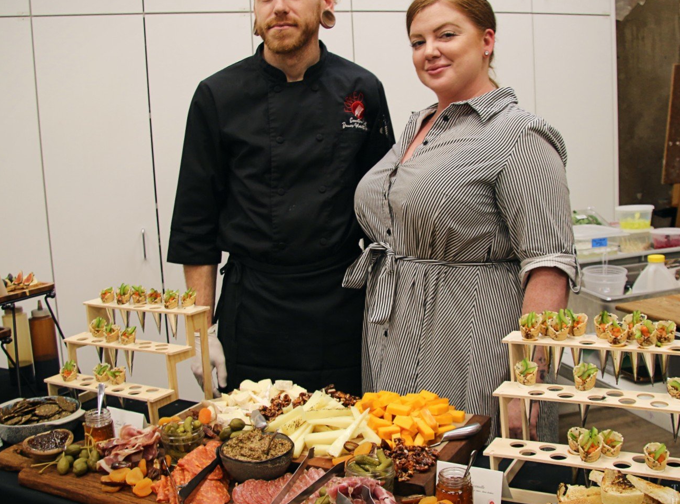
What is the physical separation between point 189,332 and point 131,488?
0.47 m

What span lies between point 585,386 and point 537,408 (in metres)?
0.22

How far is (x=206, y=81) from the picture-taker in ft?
6.93

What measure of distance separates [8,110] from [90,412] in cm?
257

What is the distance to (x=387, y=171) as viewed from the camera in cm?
185

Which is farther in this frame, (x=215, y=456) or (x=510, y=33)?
(x=510, y=33)

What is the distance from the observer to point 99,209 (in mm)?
3624

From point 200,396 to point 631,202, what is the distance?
11.2 feet

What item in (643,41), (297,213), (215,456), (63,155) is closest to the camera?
(215,456)

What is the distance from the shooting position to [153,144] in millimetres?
3602

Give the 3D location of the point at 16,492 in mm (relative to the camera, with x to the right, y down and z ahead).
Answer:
(-705, 524, 1442)

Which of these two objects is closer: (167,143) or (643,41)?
(167,143)

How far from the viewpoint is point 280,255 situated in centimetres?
204

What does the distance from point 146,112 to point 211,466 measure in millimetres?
2646

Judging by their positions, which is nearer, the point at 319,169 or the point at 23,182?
the point at 319,169

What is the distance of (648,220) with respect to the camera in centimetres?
322

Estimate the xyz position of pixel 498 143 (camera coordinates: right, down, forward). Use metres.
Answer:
(0.39, -0.27, 1.61)

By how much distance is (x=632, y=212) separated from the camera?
3192mm

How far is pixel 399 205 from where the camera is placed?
5.67 ft

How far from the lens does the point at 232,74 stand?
83.2 inches

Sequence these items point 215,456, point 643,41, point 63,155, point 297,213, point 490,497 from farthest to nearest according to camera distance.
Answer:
point 643,41 → point 63,155 → point 297,213 → point 215,456 → point 490,497

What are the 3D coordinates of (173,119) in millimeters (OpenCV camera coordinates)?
(-914, -728, 3590)

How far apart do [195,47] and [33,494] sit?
8.83 feet
